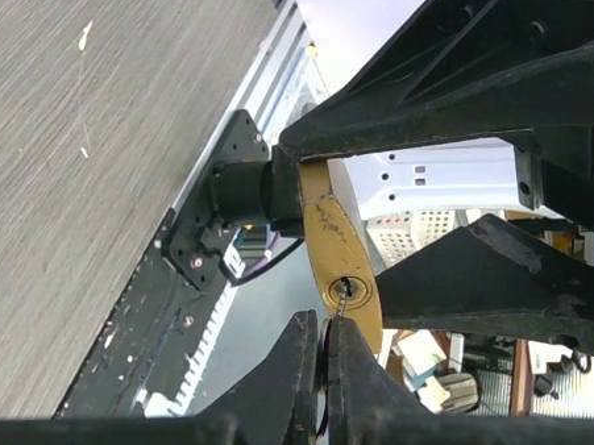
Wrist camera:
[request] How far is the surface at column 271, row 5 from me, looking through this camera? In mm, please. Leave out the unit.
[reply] 706
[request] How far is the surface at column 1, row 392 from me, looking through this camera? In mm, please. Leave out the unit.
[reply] 376
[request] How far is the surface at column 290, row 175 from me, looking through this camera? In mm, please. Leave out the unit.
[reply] 499
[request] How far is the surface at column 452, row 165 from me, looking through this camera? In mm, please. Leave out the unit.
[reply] 472
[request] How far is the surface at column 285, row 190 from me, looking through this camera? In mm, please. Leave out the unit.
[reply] 505
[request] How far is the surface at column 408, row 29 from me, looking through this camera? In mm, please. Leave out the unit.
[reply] 179
